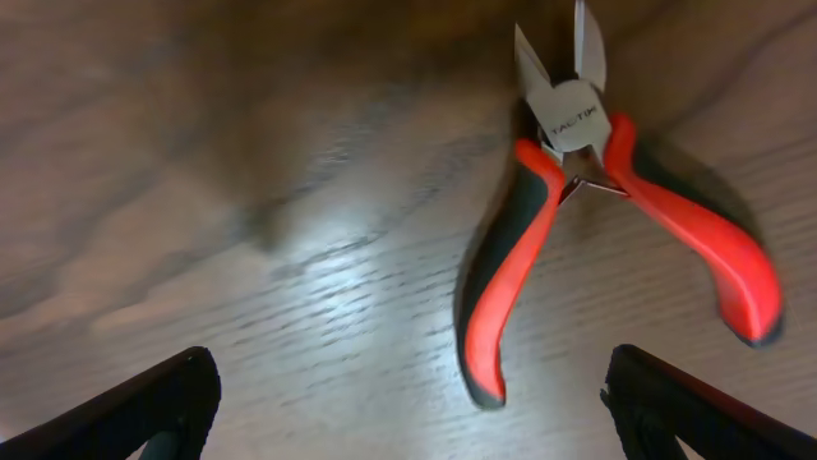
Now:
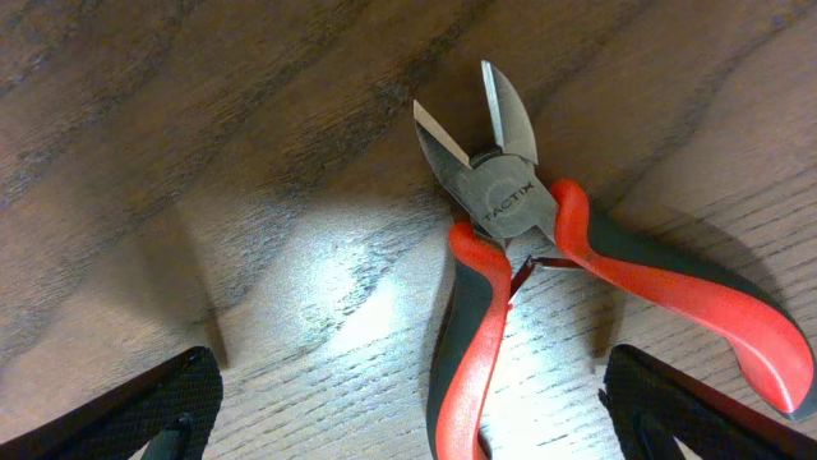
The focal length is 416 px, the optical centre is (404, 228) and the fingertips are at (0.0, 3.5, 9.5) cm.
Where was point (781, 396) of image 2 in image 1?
[750, 325]
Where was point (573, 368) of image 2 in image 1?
[586, 291]
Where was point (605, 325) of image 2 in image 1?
[619, 254]
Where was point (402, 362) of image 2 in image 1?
[444, 264]
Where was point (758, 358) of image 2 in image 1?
[742, 291]
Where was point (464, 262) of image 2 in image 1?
[527, 165]
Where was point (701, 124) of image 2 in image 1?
[729, 89]
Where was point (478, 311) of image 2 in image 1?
[530, 212]
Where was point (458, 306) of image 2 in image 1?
[512, 208]
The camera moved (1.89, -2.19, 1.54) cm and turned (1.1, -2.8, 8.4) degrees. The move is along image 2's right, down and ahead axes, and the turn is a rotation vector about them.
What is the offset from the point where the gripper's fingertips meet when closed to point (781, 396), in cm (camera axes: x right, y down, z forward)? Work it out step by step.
In image 1: (750, 325)
Lens distortion: small
With the camera's turn undone = (750, 325) rotated by (-1.1, 2.8, -8.4) degrees = (799, 282)
Disparity in y = 282 - 396 = -114 px
Pixels from centre = 282 - 228 = 54 px
Depth = (focal length * move down - pixels from centre * move ahead) / disparity = (416 * (-2.19) - 54 * 1.54) / (-114) = (-911.04 - 83.16) / (-114) = -994.2 / (-114) = 8.7 cm
Right of the camera = (x - centre x) * depth / focal length = (781 - 404) * 8.7 / 416 = 7.9 cm
Down from the camera = (y - centre y) * depth / focal length = (396 - 228) * 8.7 / 416 = 3.5 cm
From the fingertips = (right, down, depth) - fingertips = (7.9, 3.5, 8.7) - (0.0, 3.5, 9.5) = (7.9, 0.0, -0.8) cm
If I closed now, would that point be between the fingertips? no
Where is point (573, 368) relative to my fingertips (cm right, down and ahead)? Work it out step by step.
In image 1: (586, 291)
Lens distortion: small
With the camera's turn undone = (586, 291) rotated by (-1.1, 2.8, -8.4) degrees = (619, 271)
Disparity in y = 271 - 368 = -97 px
Pixels from centre = 271 - 228 = 43 px
Depth = (focal length * move down - pixels from centre * move ahead) / disparity = (416 * (-2.19) - 43 * 1.54) / (-97) = (-911.04 - 66.22) / (-97) = -977.26 / (-97) = 10.1 cm
Right of the camera = (x - centre x) * depth / focal length = (573 - 404) * 10.1 / 416 = 4.1 cm
Down from the camera = (y - centre y) * depth / focal length = (368 - 228) * 10.1 / 416 = 3.4 cm
From the fingertips = (right, down, depth) - fingertips = (4.1, 3.4, 10.1) - (0.0, 3.5, 9.5) = (4.1, -0.1, 0.6) cm
If I closed now, would that point be between the fingertips? maybe
